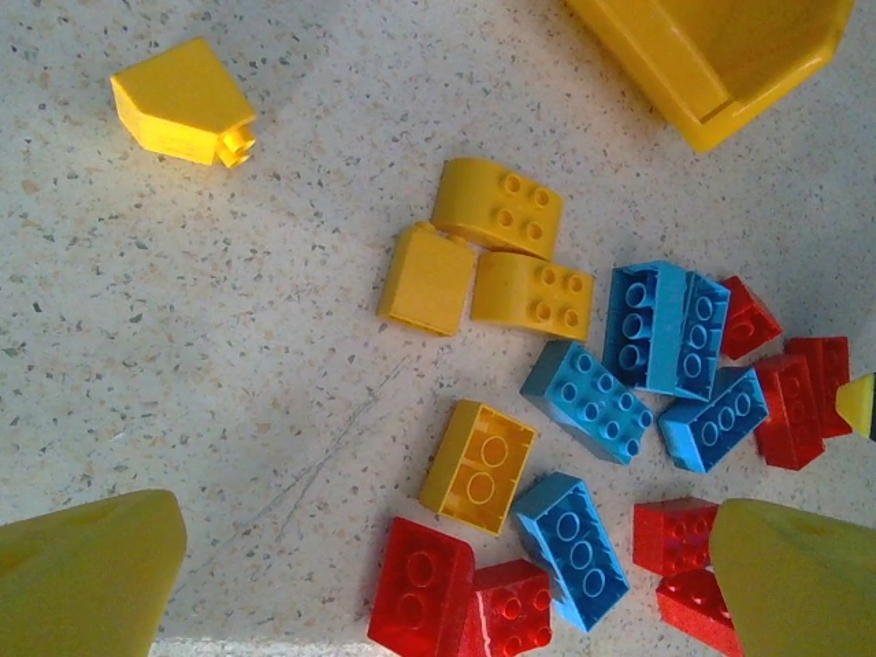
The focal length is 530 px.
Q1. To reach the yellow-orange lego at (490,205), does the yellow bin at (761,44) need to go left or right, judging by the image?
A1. Left.

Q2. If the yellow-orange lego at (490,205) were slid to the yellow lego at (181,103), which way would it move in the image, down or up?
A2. Up.

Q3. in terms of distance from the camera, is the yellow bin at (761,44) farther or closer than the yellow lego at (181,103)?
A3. Farther.

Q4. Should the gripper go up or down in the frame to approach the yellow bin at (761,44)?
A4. Up.

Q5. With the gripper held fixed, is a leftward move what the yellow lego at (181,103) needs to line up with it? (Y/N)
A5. N.

